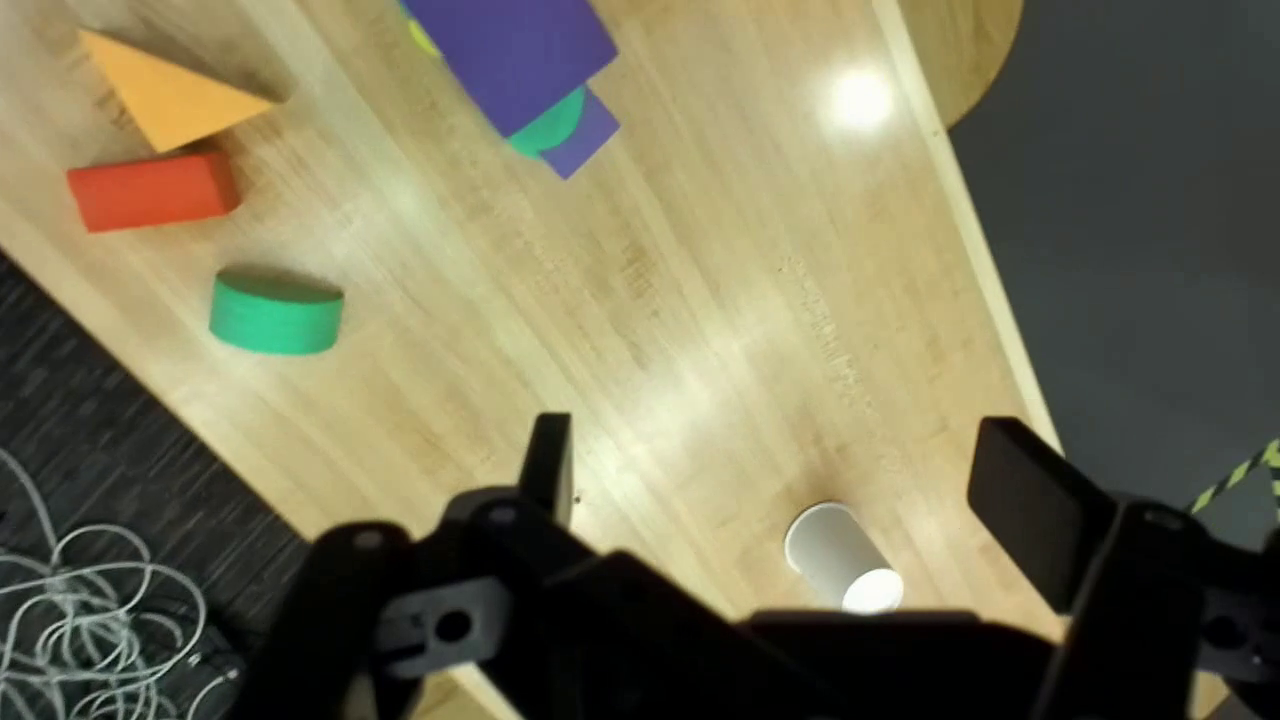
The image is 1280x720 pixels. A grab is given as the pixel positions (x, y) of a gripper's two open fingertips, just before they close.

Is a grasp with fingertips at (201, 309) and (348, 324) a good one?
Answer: Yes

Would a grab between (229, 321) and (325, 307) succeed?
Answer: No

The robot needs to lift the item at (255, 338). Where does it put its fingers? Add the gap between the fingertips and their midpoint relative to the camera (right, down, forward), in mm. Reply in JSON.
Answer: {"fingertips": [[272, 367], [277, 256]], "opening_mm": 78, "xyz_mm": [-247, -32, 496]}

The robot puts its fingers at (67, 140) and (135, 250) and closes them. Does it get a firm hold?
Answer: Yes

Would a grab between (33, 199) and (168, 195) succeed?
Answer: No

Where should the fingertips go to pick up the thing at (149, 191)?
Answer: [[79, 128], [196, 247]]

